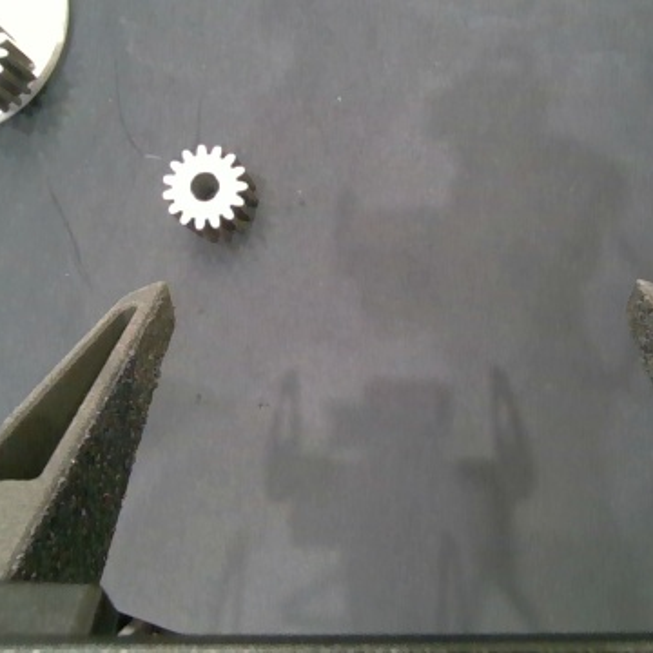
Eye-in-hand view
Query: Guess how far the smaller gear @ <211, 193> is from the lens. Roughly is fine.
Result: 0.30 m.
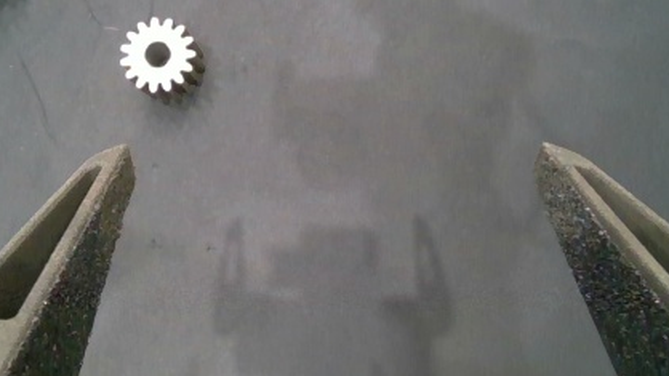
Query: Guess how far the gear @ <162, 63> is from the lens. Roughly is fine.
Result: 0.30 m.
